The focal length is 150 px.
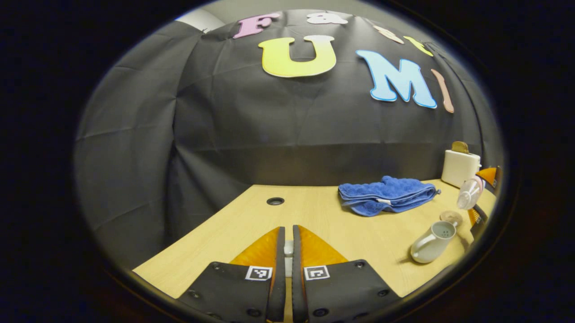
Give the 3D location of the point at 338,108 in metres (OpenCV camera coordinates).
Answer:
(0.188, -0.234, 0.469)

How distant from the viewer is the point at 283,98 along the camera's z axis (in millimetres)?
482

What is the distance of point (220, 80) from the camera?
0.450 meters

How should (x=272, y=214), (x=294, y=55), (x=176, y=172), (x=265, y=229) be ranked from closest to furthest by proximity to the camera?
(x=265, y=229) < (x=272, y=214) < (x=294, y=55) < (x=176, y=172)

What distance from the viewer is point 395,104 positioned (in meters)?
0.409

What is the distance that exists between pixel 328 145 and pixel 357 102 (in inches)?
8.73

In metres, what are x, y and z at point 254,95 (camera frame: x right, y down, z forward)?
(-0.128, -0.299, 0.477)

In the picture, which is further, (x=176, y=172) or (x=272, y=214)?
(x=176, y=172)

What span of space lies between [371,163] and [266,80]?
1.782 ft

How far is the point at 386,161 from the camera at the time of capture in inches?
18.43

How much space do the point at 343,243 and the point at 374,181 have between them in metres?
0.371

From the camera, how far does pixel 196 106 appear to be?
1.558 feet

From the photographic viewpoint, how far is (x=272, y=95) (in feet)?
1.573

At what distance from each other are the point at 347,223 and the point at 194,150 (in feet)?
2.082

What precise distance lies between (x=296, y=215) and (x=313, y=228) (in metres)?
0.074

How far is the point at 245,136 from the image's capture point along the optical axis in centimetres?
52.4

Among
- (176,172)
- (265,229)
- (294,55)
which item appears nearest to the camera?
(265,229)

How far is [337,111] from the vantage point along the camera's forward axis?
473 mm

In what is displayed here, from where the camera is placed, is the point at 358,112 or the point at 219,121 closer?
the point at 358,112

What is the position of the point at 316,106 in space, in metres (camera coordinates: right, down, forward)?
(0.105, -0.244, 0.480)

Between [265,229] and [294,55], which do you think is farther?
[294,55]

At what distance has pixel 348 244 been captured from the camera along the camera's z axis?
0.735ft

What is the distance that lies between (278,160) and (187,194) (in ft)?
1.527
